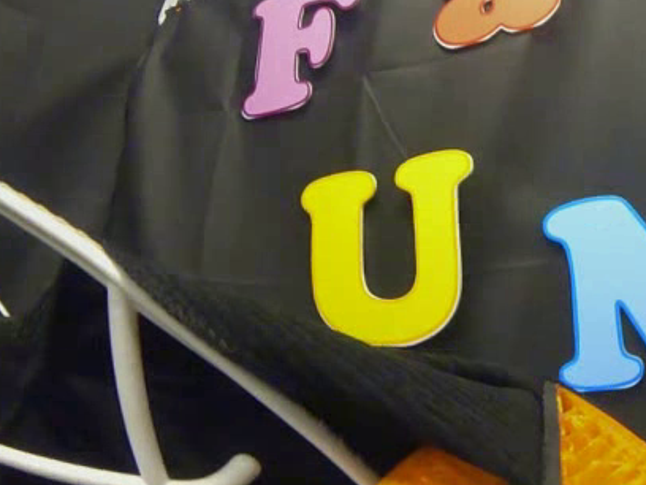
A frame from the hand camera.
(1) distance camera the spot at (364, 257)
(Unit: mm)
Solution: approx. 751 millimeters
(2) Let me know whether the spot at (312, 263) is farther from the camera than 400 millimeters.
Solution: yep
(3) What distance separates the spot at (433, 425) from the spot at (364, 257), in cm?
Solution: approx. 63.9 centimeters
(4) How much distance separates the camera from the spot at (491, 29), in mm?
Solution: approx. 733 millimeters
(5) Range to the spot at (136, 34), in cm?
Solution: approx. 116.1 centimeters
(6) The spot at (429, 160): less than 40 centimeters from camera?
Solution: nope
